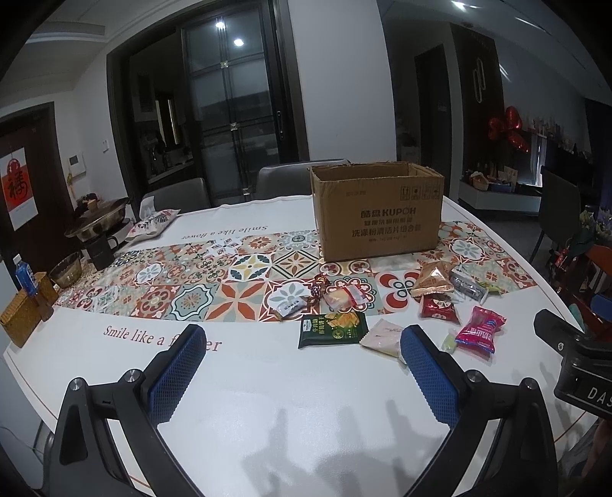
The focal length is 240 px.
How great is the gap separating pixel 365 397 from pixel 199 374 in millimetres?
206

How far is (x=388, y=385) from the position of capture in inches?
8.75

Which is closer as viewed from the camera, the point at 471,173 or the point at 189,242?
the point at 189,242

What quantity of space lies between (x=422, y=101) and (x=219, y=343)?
387.4cm

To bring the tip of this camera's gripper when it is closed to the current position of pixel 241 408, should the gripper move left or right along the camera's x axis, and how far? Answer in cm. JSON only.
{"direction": "left", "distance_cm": 6.9}

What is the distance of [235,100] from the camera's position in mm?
1346

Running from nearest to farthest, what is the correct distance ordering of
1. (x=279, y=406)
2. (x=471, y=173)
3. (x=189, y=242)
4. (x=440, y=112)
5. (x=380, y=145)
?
(x=279, y=406) < (x=189, y=242) < (x=380, y=145) < (x=471, y=173) < (x=440, y=112)

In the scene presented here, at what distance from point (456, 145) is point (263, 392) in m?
3.028

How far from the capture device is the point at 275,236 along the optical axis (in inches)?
22.33

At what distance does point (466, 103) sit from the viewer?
1.641 m

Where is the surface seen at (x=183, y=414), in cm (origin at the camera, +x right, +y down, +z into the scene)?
(-14.3, 18.3, 20.7)

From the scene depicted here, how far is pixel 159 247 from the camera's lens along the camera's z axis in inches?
24.50

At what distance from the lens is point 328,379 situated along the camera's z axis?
0.796 ft

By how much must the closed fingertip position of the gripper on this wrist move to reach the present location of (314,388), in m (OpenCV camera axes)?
(0.013, 0.109, 0.103)

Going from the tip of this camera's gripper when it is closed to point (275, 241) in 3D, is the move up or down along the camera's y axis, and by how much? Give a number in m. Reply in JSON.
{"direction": "up", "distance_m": 0.077}

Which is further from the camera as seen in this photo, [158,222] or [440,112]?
[440,112]

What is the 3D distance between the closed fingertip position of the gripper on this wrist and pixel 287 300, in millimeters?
228

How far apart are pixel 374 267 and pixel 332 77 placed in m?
1.395

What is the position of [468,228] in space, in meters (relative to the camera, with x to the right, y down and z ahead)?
(0.424, -0.081, 0.493)

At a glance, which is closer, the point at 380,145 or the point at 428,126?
the point at 380,145

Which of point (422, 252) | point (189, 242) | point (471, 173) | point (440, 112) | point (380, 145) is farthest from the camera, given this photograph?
point (440, 112)

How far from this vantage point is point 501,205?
1.841 meters

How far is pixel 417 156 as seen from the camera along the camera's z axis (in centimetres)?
318.6

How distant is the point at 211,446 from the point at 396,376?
0.219 metres

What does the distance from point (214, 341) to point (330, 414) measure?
0.626 feet

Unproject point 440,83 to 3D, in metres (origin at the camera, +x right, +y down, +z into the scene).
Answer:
(1.732, -2.219, 1.947)

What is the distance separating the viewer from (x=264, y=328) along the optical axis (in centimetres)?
32.1
